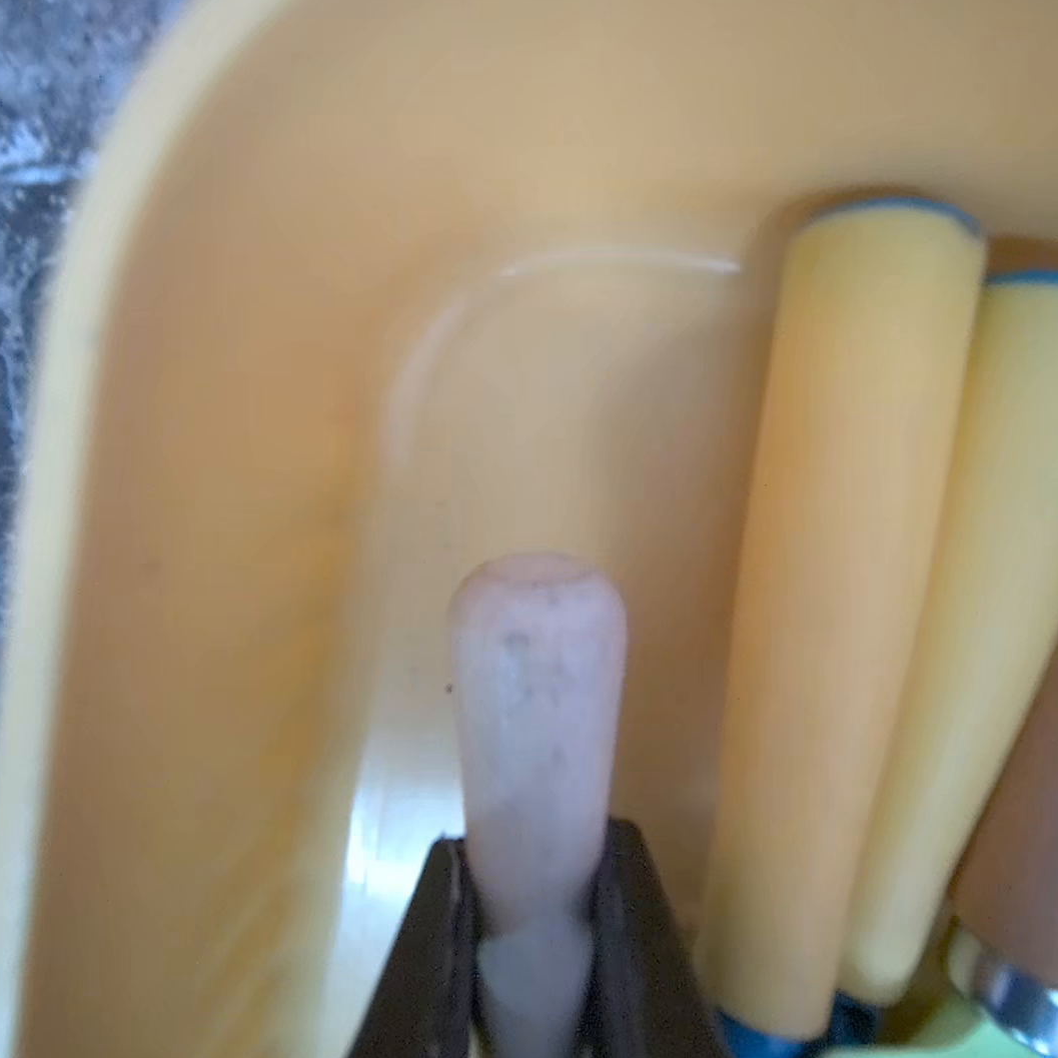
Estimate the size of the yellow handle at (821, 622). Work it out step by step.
True span ≈ 11.0 cm
Edge pixels: (751, 1024), (895, 199)
Span in the image = √((895 − 751)² + (1024 − 199)²) = 837 px
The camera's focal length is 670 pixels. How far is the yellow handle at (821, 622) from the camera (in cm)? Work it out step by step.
Depth = focal length × true span ÷ span in the image = 670 × 11.0 ÷ 837 = 8.8 cm
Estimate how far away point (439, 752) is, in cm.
12.6
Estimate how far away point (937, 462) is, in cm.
9.3
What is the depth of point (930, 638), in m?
0.098
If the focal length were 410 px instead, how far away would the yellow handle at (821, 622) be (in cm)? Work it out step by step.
Depth = focal length × true span ÷ span in the image = 410 × 11.0 ÷ 837 = 5.4 cm
